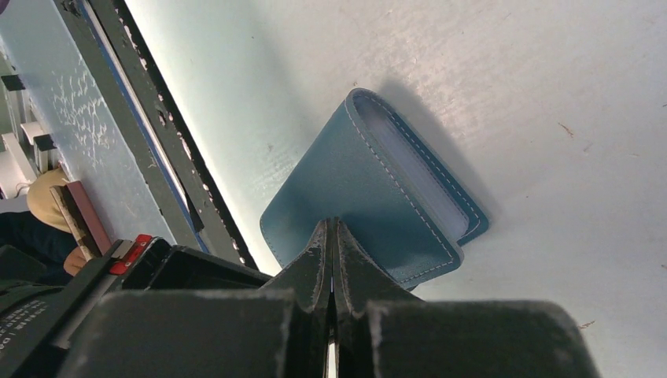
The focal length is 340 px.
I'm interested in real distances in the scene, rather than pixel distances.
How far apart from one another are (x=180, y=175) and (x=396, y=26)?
0.243 metres

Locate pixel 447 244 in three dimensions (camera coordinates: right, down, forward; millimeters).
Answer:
(38, 19, 116)

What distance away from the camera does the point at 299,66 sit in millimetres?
164

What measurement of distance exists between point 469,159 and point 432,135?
0.017 metres

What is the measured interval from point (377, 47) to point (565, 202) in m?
0.087

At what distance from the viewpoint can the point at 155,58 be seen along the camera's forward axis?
0.259 meters

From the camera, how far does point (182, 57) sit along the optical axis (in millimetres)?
233

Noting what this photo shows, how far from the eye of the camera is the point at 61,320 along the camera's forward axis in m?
0.121

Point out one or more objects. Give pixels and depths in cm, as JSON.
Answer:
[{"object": "card holder", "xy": [370, 182], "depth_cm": 13.1}]

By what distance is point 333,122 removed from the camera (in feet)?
0.444

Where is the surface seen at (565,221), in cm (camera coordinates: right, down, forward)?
(7.6, 1.1, 11.1)

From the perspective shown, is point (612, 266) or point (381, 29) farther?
point (381, 29)

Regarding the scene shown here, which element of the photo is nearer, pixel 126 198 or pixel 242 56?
pixel 242 56

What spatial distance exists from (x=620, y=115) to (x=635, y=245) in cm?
4.0

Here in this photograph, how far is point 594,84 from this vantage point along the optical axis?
0.094m

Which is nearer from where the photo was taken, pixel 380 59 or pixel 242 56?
pixel 380 59

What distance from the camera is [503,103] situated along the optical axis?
0.111 metres

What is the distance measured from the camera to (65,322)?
0.122 m
